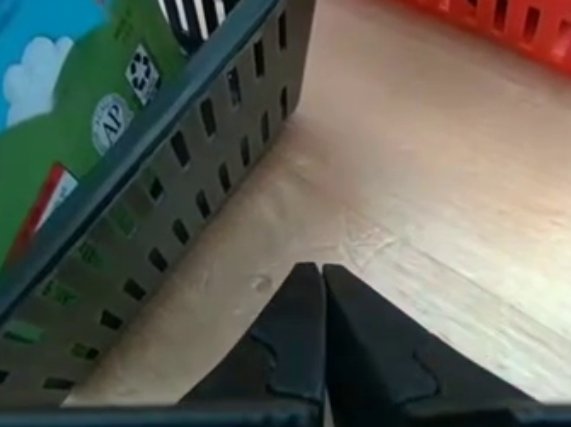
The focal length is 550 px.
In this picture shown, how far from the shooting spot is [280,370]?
65 millimetres

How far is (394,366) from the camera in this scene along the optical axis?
68mm

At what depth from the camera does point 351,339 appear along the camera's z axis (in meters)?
0.079

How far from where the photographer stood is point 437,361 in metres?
0.069

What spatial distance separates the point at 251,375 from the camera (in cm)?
6.5

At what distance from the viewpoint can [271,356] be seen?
69 mm

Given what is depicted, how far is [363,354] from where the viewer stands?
0.073 metres

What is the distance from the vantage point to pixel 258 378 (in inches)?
2.50

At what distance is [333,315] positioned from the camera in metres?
0.087
